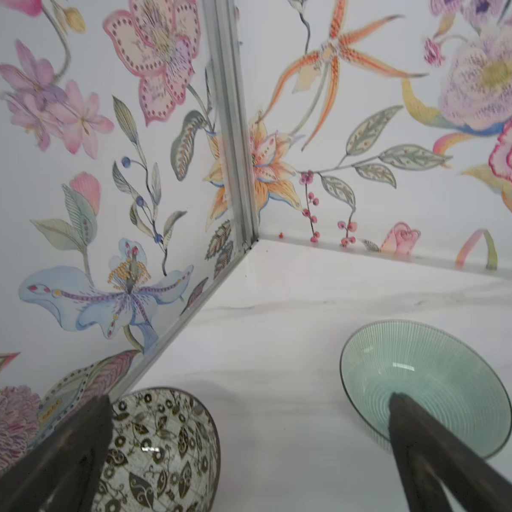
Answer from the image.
1. Could the gripper sweep through the whole left half of the photo and hit the part of the speckled bowl at x=155, y=452?
Yes
2. If this photo were flipped left-to-right, on which side would the speckled bowl at x=155, y=452 appear, right or left?
Right
3. To turn away from the celadon bowl at x=430, y=381, should the wrist camera pan left or right?
Left
4. Going by the picture, should the celadon bowl at x=430, y=381 be shifted right or left to make it less off-centre?
Left
